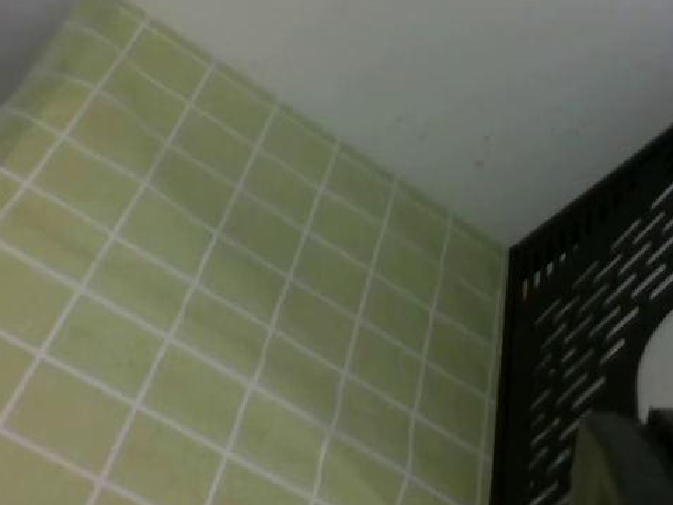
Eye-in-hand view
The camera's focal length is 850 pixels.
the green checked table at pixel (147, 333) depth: 0.419 meters.
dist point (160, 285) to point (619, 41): 0.299 meters.
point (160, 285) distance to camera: 0.439 meters.
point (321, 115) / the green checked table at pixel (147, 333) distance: 0.230 meters.
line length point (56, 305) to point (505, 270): 0.334 meters.
